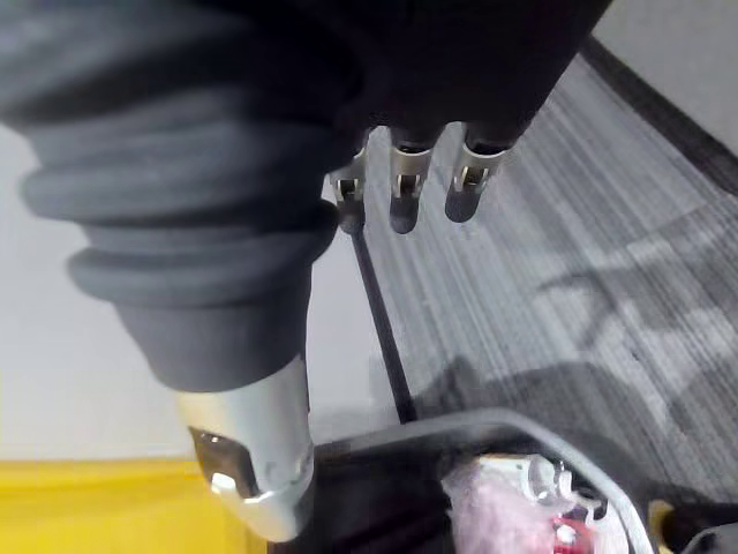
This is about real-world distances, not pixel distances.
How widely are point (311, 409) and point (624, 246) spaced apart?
0.521 meters

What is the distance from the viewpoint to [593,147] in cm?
58.7

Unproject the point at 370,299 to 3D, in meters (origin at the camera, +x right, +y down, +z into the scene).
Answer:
(0.024, 0.028, 0.793)

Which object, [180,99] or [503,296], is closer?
[180,99]

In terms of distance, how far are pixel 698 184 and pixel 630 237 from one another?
105 mm

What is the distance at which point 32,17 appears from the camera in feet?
0.108

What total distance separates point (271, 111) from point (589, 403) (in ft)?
1.960

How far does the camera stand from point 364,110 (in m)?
0.060

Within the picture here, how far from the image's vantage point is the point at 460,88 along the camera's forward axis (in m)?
0.069

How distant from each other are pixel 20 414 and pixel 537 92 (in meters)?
0.386

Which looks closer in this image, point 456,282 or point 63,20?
point 63,20

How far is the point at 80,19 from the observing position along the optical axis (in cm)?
3.2

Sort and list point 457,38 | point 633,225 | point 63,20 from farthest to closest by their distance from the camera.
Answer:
point 633,225 → point 457,38 → point 63,20

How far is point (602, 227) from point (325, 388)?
0.499 m

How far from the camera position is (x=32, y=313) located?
30.7 cm

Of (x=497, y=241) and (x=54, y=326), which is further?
(x=497, y=241)

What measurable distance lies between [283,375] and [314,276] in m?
0.621

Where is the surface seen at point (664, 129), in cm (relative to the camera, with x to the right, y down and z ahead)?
(45.7, -23.5, 51.8)

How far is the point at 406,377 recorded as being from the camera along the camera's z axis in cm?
70.4

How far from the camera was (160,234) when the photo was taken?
47 millimetres

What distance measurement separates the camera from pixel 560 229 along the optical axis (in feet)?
1.919

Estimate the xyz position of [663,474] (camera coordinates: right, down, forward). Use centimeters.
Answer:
(37.9, 23.5, 42.7)

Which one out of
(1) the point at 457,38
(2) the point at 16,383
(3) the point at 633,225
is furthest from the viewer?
(3) the point at 633,225
